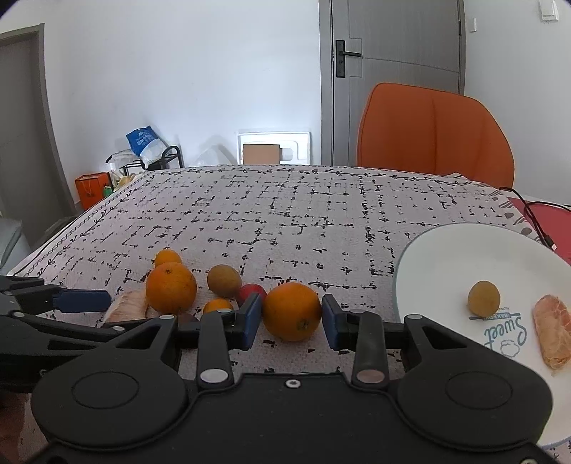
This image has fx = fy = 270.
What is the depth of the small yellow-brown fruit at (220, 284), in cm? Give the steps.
True size ≈ 2.4 cm
Endpoints: (214, 293), (233, 268)
Size in the image = √((233 - 214)² + (293 - 268)²) = 31 px
Depth = focal length × true size / size in the image = 270 × 2.4 / 31 = 20.9 cm
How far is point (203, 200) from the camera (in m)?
0.352
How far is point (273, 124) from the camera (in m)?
1.584
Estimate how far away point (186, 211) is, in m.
0.328
